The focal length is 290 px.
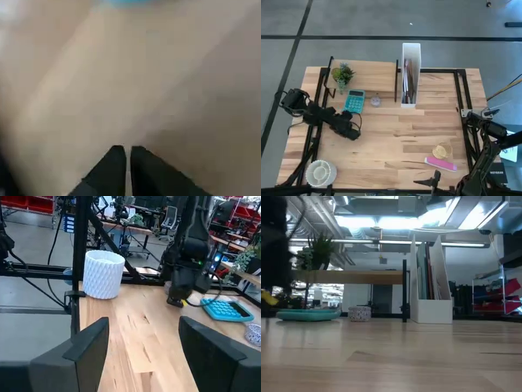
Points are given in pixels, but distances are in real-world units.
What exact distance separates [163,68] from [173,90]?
0.010 metres

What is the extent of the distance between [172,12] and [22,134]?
0.405ft

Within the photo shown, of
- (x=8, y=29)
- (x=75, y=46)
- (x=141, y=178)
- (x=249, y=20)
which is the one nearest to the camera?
(x=141, y=178)

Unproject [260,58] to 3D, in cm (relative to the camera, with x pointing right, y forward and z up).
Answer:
(4.1, 9.8, 1.3)

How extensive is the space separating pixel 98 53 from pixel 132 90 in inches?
1.01

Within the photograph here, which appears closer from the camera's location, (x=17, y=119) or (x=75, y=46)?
(x=75, y=46)

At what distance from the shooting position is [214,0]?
0.104m

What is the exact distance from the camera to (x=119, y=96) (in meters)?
0.131

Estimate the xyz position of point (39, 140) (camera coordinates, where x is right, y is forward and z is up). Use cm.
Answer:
(-5.7, 16.9, -2.6)

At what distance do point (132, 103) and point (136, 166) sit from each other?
4.8 centimetres

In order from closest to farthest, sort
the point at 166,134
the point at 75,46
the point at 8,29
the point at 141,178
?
1. the point at 141,178
2. the point at 166,134
3. the point at 75,46
4. the point at 8,29

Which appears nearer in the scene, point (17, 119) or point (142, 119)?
point (142, 119)

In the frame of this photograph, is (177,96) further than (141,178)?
Yes

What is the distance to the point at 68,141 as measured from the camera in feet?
0.506

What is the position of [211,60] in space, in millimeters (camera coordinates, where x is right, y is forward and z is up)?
(28, 106, 13)

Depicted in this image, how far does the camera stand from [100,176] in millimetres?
74

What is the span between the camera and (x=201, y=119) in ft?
0.362

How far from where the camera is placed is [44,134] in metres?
0.166

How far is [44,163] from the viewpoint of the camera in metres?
0.169

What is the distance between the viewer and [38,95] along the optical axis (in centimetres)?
16.6

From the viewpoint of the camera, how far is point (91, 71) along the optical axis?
14.0 centimetres

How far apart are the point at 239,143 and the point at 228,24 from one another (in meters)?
0.041

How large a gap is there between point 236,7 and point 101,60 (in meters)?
0.061
